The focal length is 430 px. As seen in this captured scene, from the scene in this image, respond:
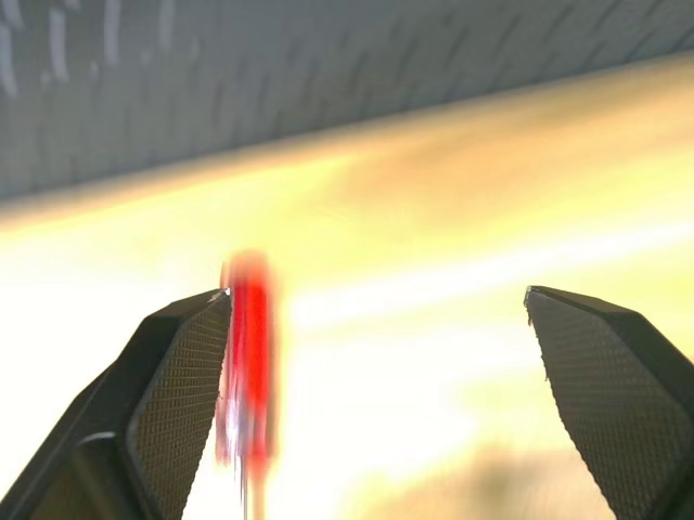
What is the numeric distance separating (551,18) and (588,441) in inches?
7.86

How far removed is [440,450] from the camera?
0.15 meters

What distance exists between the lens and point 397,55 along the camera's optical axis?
21.3 centimetres

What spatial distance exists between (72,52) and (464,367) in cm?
22.7

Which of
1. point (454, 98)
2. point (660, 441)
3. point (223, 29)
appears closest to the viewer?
point (660, 441)

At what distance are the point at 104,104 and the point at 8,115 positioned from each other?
5.4cm

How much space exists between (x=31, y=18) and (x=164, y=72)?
55 mm

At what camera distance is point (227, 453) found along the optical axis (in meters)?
0.16

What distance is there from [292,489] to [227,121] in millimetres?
192

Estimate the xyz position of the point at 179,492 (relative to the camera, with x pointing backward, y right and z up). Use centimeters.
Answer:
(-7.1, -2.8, -3.9)

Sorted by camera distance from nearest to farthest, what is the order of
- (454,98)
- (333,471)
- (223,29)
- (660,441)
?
1. (660,441)
2. (333,471)
3. (223,29)
4. (454,98)

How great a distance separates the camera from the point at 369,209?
0.652 feet

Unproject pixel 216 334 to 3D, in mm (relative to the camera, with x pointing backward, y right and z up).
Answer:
(-93, -28, -16)

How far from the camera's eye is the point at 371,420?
157 millimetres

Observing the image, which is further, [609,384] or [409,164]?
[409,164]

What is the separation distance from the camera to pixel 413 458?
0.15 m

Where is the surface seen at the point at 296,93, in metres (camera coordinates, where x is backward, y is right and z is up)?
(-0.229, -0.027, 0.091)

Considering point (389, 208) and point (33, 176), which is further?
point (33, 176)

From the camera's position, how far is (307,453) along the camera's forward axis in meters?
0.15

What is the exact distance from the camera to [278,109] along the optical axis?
0.781 ft

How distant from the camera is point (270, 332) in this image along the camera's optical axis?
0.585 ft

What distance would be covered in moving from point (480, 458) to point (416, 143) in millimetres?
142
